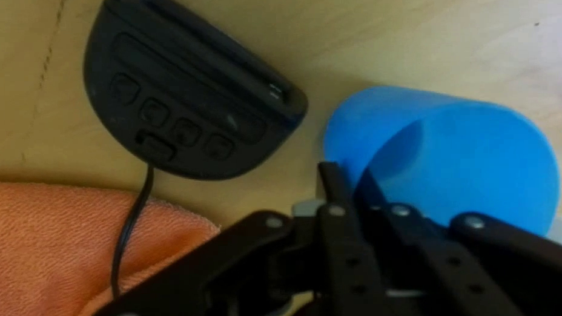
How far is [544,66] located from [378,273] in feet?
0.627

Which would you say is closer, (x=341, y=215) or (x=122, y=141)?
(x=341, y=215)

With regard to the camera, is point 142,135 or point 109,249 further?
point 109,249

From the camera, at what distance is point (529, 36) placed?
22.5 cm

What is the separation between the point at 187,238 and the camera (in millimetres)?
230

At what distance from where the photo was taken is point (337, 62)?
0.222 meters

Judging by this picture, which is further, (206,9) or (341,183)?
(206,9)

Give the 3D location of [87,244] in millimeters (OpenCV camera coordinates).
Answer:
(-97, 44, 220)

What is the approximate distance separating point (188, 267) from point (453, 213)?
165 mm

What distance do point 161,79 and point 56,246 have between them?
10.6 cm

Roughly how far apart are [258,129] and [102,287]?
4.78 inches

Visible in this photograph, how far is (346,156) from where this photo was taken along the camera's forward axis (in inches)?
7.08

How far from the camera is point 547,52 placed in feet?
0.752

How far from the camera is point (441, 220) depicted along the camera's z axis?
229 millimetres

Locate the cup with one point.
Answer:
(475,150)

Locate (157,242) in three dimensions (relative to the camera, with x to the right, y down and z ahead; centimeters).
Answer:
(-6.4, 4.4, 22.9)

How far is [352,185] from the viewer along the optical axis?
0.153 m

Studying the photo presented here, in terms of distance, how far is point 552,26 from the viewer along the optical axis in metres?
0.224
